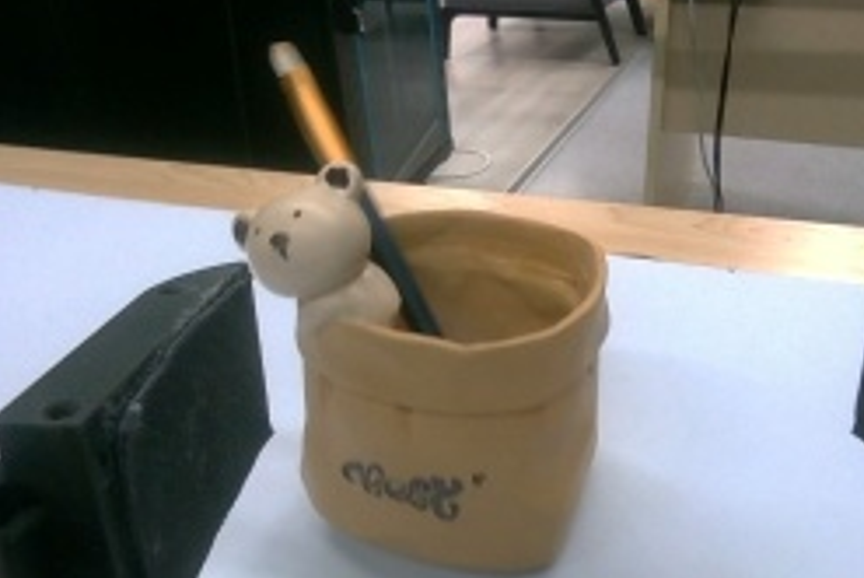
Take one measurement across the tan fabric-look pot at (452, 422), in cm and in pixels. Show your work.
Physical size ≈ 9.6 cm
Opposite edges: (432, 561), (466, 213)
Size in the image = √((466 − 432)² + (561 − 213)²) = 350 px
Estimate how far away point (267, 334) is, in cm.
31.3
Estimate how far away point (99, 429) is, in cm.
6.6
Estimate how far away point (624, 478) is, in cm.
23.5
